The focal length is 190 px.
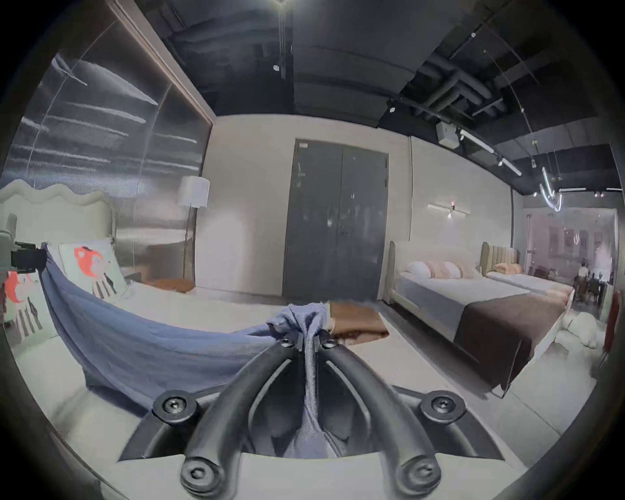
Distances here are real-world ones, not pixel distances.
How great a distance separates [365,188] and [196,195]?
7.397 ft

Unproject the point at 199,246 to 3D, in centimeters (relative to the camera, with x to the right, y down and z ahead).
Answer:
(-167.0, -6.0, 241.7)

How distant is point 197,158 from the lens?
2.177 metres

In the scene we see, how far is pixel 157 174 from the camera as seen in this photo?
56.22 inches

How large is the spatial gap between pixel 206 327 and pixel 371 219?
2.509m

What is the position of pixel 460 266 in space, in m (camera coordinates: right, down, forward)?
(2.313, 0.238, 2.303)

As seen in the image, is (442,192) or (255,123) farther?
(442,192)

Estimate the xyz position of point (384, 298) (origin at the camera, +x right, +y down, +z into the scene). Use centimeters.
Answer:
(110.9, 74.4, 267.2)

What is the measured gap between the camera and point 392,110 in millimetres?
1693

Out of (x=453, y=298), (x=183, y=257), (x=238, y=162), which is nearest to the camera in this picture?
(x=453, y=298)

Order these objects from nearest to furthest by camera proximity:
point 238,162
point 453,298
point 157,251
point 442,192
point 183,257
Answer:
point 453,298
point 157,251
point 183,257
point 238,162
point 442,192

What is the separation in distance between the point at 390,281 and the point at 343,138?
2281mm

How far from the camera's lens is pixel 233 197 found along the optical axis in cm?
242.1

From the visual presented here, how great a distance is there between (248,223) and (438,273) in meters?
2.727

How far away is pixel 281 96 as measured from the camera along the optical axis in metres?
2.314

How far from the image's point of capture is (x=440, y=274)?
2137mm

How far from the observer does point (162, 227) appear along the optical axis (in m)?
1.681

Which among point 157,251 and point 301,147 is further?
point 301,147

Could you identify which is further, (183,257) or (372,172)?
(372,172)

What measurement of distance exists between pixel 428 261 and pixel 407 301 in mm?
726

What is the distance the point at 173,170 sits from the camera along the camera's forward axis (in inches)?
67.37

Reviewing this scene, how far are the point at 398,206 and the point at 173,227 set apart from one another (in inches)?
125.93

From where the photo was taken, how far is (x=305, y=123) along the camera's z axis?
2.410 m
